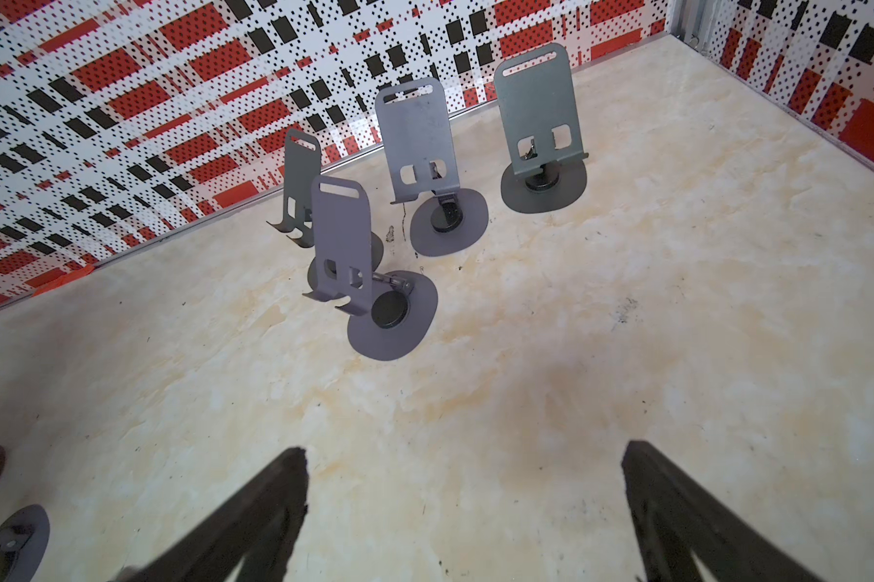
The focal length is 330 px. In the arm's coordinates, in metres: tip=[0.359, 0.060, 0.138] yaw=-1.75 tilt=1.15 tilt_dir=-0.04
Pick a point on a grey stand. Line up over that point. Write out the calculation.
Grey stand: at (539, 98)
Spot straight below the gripper: (525, 513)
Gap right in the image ≈ 0.054 m
Gap up in the image ≈ 0.247 m
Image right, in the arm's axes = (cos(yaw), sin(yaw)) = (cos(-1.75), sin(-1.75)) = (-0.178, -0.984)
Image up, in the arm's axes = (-sin(yaw), cos(yaw)) = (0.984, -0.178)
Move = gap right × image right + gap up × image up = 0.054 × (-0.178, -0.984) + 0.247 × (0.984, -0.178) = (0.233, -0.097) m
New position = tip + move = (0.359, 0.060) + (0.233, -0.097) = (0.592, -0.037) m
Length of the move = √(0.233² + (-0.097)²) = 0.252 m
Lined up to begin with (within 0.02 m)? 0.252 ≥ 0.02, so no
